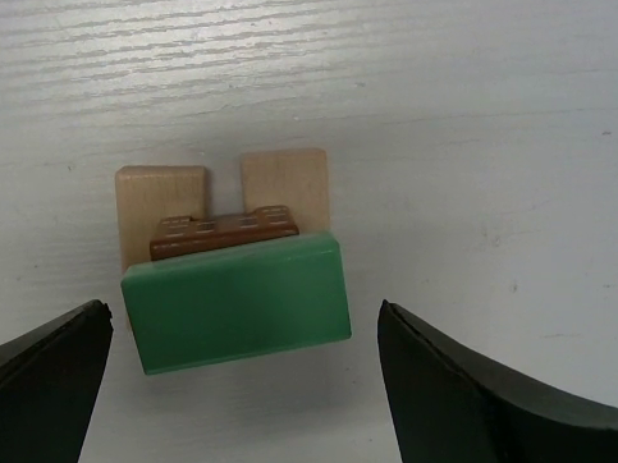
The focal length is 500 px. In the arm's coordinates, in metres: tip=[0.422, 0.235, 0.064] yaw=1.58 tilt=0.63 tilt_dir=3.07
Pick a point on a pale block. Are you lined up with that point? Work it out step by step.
Pale block: at (288, 178)
Going straight down, the gripper lands at: (244, 315)
Offset right in the image ≈ 0.016 m
Offset up in the image ≈ 0.037 m
Image right, in the arm's axes = (cos(yaw), sin(yaw)) = (cos(1.58), sin(1.58)) = (-0.009, 1.000)
Image up, in the arm's axes = (-sin(yaw), cos(yaw)) = (-1.000, -0.009)
Move = offset right · image right + offset up · image up = 0.016 · (-0.009, 1.000) + 0.037 · (-1.000, -0.009) = (-0.037, 0.016) m
Goal = tip + move = (0.422, 0.235) + (-0.037, 0.016) = (0.385, 0.251) m
Length of the move = √((-0.037)² + 0.016²) = 0.040 m
Lined up (within 0.02 m)? 0.040 ≥ 0.02, so no
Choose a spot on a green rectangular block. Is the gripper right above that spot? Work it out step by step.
Green rectangular block: at (262, 297)
Going straight down, the gripper lands at: (244, 315)
Offset right in the image ≈ 0.005 m
Offset up in the image ≈ 0.009 m
Image right, in the arm's axes = (cos(yaw), sin(yaw)) = (cos(1.58), sin(1.58)) = (-0.009, 1.000)
Image up, in the arm's axes = (-sin(yaw), cos(yaw)) = (-1.000, -0.009)
Move = offset right · image right + offset up · image up = 0.005 · (-0.009, 1.000) + 0.009 · (-1.000, -0.009) = (-0.009, 0.005) m
Goal = tip + move = (0.422, 0.235) + (-0.009, 0.005) = (0.413, 0.240) m
Length of the move = √((-0.009)² + 0.005²) = 0.010 m
Lined up (within 0.02 m)? 0.010 < 0.02, so yes
